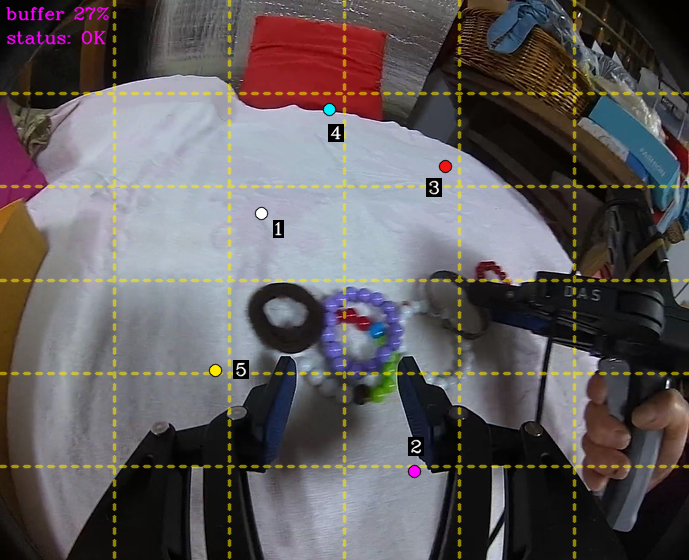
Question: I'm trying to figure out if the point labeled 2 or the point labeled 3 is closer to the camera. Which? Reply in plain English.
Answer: the point labeled 2

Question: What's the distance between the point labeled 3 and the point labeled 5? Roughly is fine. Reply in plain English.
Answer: About 482 mm apart.

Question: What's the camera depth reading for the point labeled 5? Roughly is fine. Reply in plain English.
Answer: The point labeled 5 sits about 130 mm away.

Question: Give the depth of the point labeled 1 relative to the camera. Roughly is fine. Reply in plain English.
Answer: It's about 204 mm away.

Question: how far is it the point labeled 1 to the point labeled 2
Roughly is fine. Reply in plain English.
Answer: Close to 214 mm.

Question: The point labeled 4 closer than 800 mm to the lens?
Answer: Yes

